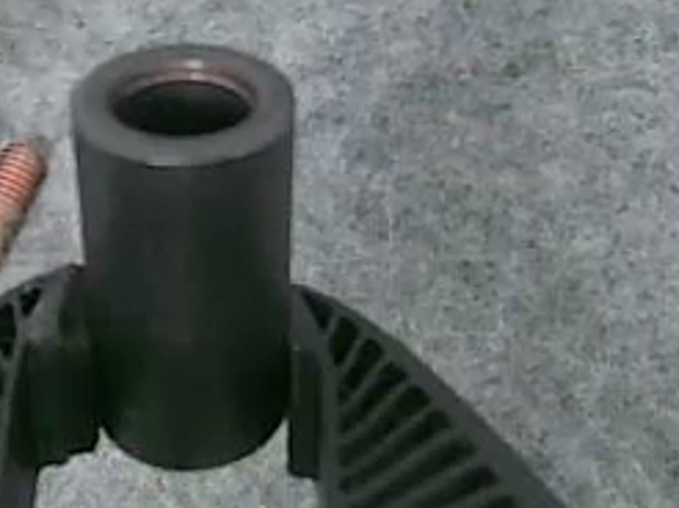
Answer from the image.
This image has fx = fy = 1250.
In the real world, how wide is the black sleeve in cm? approx. 2.0 cm
How far from the camera would you say the black sleeve is in cm? approx. 11.0 cm
length the black sleeve please
Measure in cm. approx. 4.3 cm
